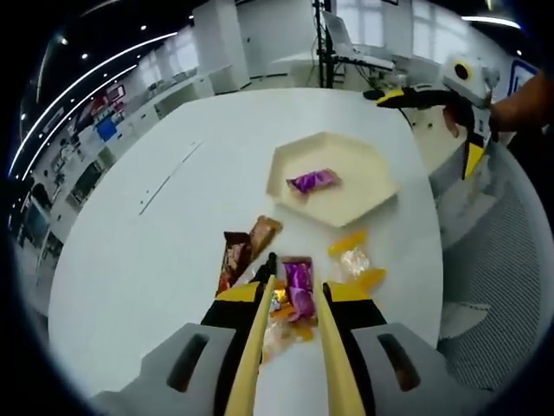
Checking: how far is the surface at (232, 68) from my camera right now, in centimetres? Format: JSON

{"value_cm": 296.7}

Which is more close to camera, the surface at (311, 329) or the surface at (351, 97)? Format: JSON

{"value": "surface at (311, 329)"}

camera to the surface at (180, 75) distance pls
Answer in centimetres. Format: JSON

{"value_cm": 295.2}

